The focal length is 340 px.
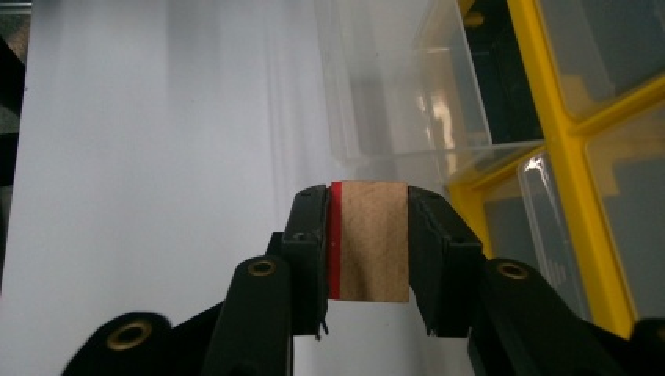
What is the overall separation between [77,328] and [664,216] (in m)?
0.32

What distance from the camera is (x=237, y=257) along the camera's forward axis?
9.68 inches

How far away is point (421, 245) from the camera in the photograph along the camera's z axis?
7.6 cm

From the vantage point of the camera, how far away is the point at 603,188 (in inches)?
5.57

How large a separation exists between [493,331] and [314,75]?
0.853 ft

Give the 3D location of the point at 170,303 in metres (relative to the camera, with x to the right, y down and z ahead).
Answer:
(-0.112, 0.080, 0.235)

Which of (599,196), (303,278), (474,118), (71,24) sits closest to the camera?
(303,278)

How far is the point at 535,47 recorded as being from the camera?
165mm

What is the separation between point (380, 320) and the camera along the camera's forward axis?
241 mm

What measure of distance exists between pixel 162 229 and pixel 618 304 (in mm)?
263

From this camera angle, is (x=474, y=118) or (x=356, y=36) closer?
(x=474, y=118)

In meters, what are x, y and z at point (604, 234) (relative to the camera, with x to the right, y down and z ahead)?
(0.113, 0.019, 0.140)

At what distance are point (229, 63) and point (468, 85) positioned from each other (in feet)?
0.64

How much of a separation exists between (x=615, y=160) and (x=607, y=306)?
0.192 feet

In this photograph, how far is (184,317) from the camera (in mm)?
233

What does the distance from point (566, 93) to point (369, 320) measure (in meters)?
0.18

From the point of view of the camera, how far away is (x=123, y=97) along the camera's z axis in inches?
10.65

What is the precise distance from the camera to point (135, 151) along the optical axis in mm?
261

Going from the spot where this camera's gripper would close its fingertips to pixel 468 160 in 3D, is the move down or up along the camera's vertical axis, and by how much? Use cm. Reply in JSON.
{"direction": "up", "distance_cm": 2.1}

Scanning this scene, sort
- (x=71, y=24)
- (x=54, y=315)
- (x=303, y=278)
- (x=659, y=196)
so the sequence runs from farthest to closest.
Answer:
(x=71, y=24), (x=54, y=315), (x=659, y=196), (x=303, y=278)

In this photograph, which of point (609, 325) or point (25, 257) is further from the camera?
point (25, 257)

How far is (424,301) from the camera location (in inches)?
2.93

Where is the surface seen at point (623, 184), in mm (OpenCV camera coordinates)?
(115, -1, 134)

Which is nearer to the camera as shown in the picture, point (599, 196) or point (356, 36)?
point (599, 196)

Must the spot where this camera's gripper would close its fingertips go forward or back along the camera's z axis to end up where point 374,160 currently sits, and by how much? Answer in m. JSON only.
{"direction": "forward", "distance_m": 0.051}

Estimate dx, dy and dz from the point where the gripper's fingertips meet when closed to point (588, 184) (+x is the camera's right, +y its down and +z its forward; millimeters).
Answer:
(102, -8, 33)

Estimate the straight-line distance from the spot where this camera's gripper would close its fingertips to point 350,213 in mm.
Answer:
30
